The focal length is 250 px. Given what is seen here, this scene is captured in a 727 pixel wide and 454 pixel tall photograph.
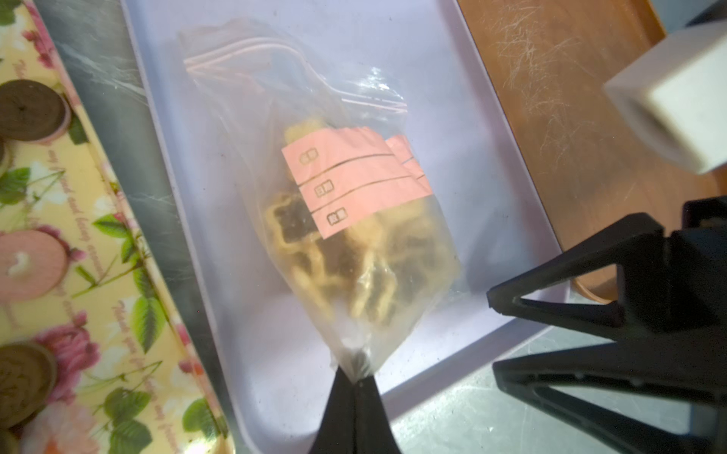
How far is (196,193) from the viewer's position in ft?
0.474

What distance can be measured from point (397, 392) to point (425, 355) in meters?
0.027

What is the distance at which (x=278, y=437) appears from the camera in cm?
13.3

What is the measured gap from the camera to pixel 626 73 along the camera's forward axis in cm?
8.2

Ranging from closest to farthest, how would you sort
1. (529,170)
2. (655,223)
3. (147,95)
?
(655,223) → (147,95) → (529,170)

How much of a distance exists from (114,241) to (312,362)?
12.1cm

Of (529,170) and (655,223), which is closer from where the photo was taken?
(655,223)

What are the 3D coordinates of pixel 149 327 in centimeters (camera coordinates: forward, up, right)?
(13.0, -5.0, -10.5)

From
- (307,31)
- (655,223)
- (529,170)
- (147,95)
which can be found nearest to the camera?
(655,223)

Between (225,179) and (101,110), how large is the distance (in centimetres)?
7.8

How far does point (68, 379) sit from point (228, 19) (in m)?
0.206

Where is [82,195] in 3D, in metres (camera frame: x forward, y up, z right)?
(0.132, 0.013, -0.143)

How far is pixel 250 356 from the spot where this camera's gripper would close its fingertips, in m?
0.073

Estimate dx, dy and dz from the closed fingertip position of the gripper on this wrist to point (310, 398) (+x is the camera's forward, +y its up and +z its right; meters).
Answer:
(0.045, -0.041, -0.025)

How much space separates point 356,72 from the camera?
0.180 meters

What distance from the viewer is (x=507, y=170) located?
7.56 inches

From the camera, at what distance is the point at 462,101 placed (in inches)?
7.69

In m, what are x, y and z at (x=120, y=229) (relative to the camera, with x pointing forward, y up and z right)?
(0.134, -0.003, -0.124)

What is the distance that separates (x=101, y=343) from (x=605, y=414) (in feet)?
0.742

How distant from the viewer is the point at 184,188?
0.467 ft

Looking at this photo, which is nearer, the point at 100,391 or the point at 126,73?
the point at 100,391

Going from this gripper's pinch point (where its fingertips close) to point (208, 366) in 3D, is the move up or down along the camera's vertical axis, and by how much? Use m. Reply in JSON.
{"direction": "down", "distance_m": 0.021}

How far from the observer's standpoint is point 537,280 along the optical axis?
139 mm

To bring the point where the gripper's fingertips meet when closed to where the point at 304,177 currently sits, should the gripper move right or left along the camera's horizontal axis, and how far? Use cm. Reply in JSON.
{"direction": "left", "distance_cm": 2.0}

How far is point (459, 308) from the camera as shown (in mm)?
168

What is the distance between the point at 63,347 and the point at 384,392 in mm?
163

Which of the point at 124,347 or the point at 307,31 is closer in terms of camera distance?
the point at 124,347
